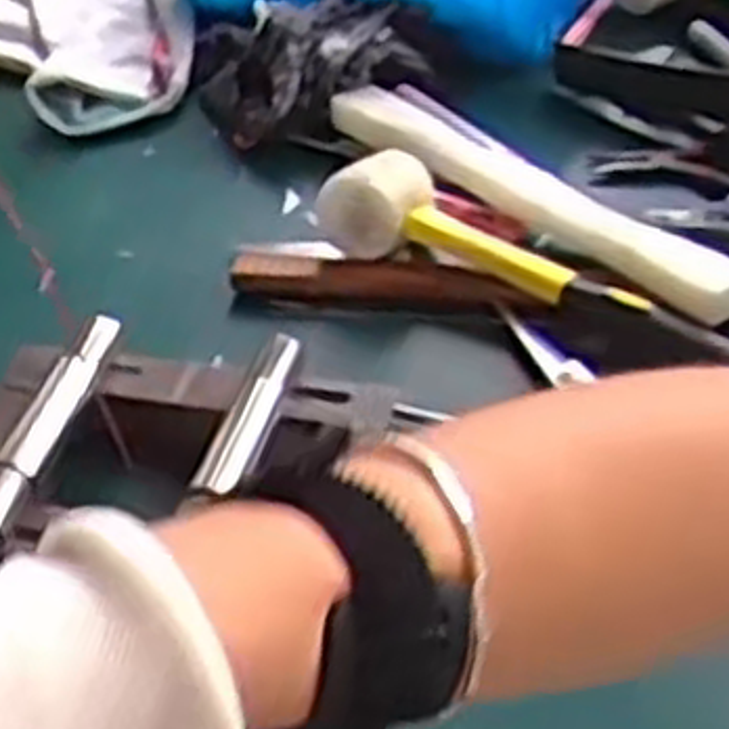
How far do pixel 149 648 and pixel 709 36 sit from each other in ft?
2.546

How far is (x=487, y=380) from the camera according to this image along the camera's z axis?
30.53 inches

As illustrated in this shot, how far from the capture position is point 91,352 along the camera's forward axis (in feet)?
2.344

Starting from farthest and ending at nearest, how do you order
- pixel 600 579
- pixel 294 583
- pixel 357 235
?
pixel 357 235
pixel 600 579
pixel 294 583

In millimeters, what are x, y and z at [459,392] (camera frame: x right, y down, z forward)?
(52, 15, 782)

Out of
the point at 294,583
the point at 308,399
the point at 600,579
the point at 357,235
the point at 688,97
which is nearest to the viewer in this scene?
the point at 294,583

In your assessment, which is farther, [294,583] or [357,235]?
[357,235]

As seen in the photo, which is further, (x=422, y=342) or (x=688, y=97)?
(x=688, y=97)

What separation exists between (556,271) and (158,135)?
1.041ft

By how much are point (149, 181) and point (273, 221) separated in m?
0.091

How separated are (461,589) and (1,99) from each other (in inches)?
30.81

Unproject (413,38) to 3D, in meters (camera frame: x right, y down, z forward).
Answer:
(0.032, -0.211, 0.935)

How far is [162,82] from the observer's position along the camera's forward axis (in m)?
0.974

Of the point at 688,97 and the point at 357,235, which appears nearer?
the point at 357,235

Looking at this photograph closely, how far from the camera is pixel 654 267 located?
735 millimetres

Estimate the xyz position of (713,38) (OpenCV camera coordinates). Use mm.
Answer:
(225, -210, 923)

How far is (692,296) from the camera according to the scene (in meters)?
0.717

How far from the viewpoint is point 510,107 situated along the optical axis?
916 millimetres

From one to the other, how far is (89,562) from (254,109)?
2.240ft

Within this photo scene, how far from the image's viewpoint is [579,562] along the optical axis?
1.025ft

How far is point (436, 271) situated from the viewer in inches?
30.92

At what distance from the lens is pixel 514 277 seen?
0.764 meters

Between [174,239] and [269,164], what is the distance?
0.092 m
